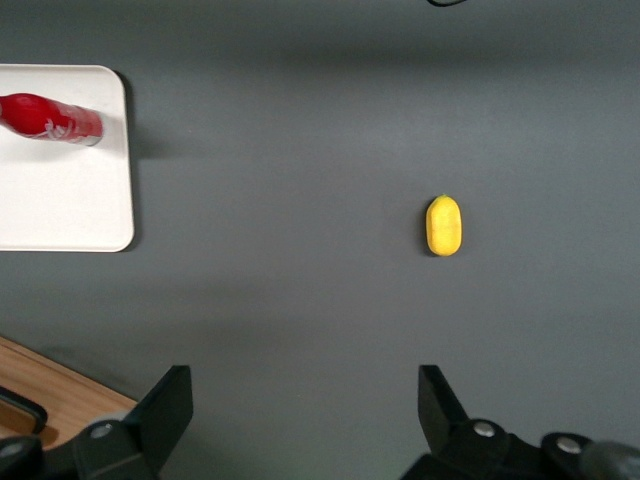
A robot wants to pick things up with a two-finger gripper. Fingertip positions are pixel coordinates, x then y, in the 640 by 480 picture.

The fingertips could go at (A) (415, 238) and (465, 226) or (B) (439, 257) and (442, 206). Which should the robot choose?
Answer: A

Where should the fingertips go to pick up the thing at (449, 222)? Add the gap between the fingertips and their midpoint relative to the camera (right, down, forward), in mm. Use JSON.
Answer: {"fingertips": [[411, 233], [469, 223]], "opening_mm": 86, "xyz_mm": [168, -17, 562]}

